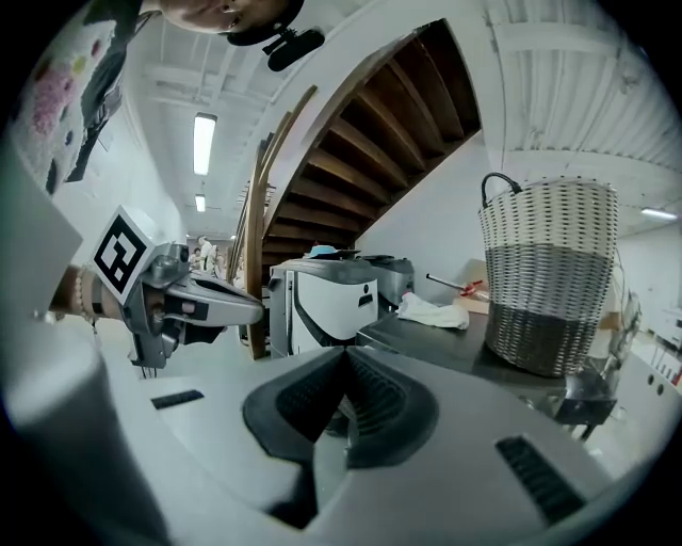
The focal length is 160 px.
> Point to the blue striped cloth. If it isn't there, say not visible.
not visible
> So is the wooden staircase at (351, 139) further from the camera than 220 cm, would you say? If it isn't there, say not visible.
No
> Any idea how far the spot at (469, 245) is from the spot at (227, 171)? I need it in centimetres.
363
